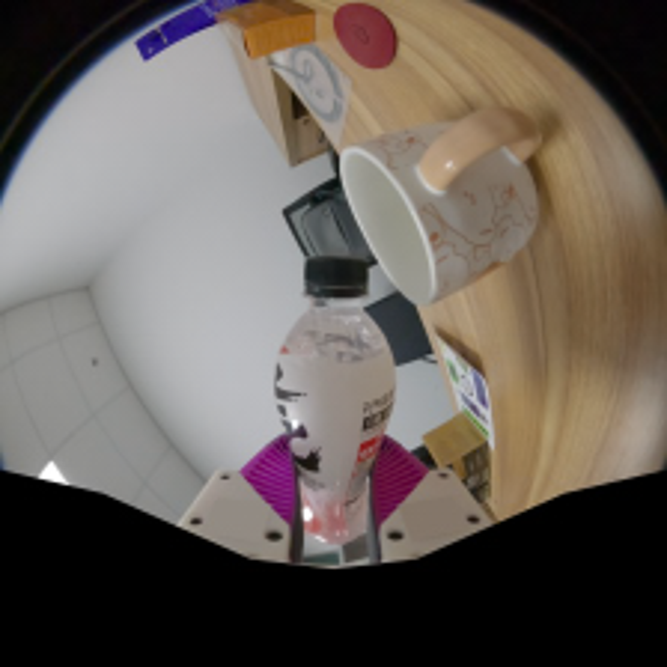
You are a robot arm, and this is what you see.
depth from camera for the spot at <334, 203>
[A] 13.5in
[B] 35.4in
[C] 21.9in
B

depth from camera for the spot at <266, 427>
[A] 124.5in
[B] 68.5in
B

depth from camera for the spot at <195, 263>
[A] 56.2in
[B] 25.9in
A

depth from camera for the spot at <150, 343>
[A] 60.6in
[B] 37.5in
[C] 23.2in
A

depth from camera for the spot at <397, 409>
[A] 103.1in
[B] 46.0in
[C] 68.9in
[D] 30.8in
C

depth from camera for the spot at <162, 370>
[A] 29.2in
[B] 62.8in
B

